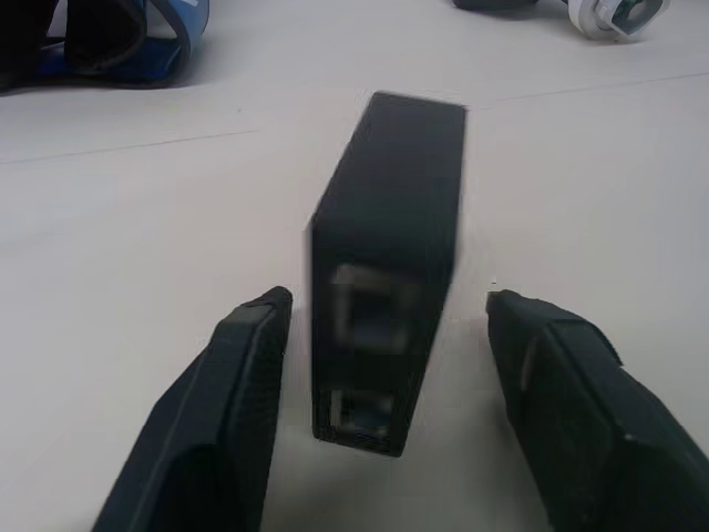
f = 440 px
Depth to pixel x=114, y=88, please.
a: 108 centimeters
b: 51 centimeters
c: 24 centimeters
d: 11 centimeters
c: 24 centimeters
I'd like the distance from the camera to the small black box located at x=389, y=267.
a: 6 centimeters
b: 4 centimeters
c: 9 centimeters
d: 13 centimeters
a: 6 centimeters
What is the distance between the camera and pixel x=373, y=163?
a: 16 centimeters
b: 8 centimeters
b: 8 centimeters
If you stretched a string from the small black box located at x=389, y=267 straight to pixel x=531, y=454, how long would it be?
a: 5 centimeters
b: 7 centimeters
a: 5 centimeters
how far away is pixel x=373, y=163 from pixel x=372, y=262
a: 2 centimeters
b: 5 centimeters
a: 2 centimeters
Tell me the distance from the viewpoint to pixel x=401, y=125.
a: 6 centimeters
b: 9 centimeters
b: 9 centimeters
